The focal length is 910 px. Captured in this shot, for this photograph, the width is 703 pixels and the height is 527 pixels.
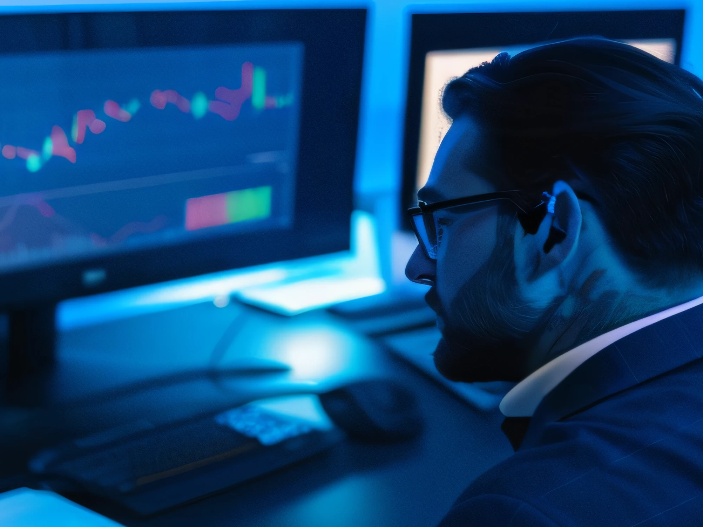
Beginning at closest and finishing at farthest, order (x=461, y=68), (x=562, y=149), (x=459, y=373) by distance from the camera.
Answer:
(x=562, y=149)
(x=459, y=373)
(x=461, y=68)

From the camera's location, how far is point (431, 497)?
102cm

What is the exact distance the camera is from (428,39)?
58.5 inches

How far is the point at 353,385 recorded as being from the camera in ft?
3.95

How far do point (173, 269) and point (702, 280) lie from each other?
73 centimetres

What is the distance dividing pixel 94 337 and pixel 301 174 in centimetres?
42

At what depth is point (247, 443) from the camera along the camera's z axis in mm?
1086

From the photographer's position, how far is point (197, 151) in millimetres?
1286

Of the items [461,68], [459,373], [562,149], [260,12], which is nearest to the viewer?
[562,149]

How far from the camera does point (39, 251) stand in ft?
3.93

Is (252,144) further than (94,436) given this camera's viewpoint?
Yes

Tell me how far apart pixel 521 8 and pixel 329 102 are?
0.41 meters

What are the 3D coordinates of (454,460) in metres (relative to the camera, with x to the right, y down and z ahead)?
(0.12, 0.24, 1.10)

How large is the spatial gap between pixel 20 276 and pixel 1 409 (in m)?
0.18

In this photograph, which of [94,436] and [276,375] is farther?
[276,375]

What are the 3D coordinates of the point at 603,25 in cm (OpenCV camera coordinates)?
(44, -42, 161)

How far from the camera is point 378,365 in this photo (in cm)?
137

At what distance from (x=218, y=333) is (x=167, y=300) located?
22cm

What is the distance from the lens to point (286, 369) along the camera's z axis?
1.34m

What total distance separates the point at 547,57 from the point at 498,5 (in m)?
0.97

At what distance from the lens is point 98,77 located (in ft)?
3.82

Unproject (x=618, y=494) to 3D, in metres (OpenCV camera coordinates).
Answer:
(0.19, 0.16, 0.64)

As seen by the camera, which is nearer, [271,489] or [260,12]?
[271,489]
